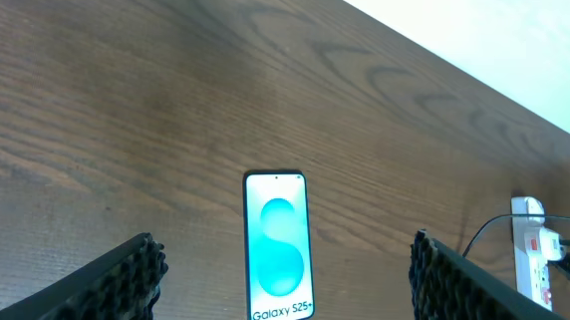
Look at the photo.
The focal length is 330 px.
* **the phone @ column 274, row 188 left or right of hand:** Left
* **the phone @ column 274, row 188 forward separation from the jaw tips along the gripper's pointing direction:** 9 inches
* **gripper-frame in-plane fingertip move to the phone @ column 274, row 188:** Left by 1 inch; down by 5 inches
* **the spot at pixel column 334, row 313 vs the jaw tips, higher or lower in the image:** Lower
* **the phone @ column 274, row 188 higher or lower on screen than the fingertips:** Higher
